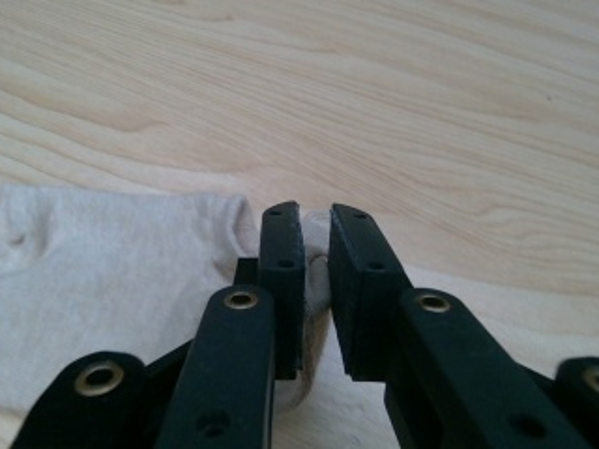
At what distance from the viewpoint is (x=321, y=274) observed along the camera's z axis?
107 mm

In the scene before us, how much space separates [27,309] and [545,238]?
0.20 metres

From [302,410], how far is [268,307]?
0.07 m

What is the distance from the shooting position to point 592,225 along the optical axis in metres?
0.18

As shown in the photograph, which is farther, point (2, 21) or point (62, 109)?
point (2, 21)

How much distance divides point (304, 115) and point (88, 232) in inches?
4.34

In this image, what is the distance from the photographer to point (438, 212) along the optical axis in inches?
6.81

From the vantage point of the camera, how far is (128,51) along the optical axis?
207mm

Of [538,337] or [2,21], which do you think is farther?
[2,21]

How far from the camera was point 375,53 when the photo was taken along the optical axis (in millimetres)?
234

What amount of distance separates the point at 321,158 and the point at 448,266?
70 mm

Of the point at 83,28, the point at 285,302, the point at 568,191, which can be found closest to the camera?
the point at 285,302

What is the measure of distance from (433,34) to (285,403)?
0.23m

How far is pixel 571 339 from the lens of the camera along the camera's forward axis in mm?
148

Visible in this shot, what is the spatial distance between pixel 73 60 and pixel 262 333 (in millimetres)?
200

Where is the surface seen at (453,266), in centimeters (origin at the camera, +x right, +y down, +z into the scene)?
(5.9, 1.6, 15.9)

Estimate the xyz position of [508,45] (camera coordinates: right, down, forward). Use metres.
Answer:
(0.129, -0.111, 0.257)

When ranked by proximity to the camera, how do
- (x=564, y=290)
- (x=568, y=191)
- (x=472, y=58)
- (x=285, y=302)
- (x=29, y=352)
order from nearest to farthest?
1. (x=285, y=302)
2. (x=29, y=352)
3. (x=564, y=290)
4. (x=568, y=191)
5. (x=472, y=58)

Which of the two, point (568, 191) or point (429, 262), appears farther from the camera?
point (568, 191)

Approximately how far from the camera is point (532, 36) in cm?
26.7

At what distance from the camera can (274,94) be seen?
0.661 ft

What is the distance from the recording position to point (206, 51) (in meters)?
0.21

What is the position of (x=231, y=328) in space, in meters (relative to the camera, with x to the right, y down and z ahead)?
(-0.011, 0.017, 0.064)
